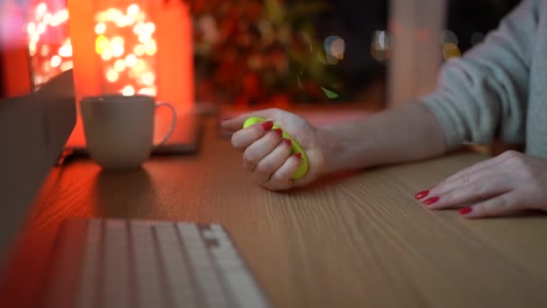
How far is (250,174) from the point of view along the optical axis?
741 millimetres

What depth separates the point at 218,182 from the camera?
27.3 inches

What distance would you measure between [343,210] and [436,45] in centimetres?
165

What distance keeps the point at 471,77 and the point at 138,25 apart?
2.82 feet

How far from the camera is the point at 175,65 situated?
1.58 meters

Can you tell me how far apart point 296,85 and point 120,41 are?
0.71 m

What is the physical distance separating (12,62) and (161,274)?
0.58 ft

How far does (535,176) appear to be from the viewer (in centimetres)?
53

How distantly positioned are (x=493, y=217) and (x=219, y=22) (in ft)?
4.04

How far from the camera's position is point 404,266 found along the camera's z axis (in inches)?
15.8

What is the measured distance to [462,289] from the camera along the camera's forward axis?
0.36m

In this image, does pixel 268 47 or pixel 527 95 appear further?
pixel 268 47

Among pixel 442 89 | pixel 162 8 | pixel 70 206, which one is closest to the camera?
pixel 70 206

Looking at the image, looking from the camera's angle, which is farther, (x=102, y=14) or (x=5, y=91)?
(x=102, y=14)

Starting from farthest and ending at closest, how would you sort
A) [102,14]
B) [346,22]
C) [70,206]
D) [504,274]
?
[346,22], [102,14], [70,206], [504,274]

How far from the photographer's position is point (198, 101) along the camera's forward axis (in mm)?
1871

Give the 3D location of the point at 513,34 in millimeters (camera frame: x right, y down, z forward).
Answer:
(423, -210, 813)

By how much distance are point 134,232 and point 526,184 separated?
1.40 feet

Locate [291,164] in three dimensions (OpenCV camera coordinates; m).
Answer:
(0.02, 0.01, 0.61)

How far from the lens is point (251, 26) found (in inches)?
62.2

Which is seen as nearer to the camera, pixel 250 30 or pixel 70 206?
pixel 70 206

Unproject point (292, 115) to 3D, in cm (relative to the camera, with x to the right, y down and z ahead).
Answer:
(3, -6, 67)

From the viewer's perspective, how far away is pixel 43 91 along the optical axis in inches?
14.8
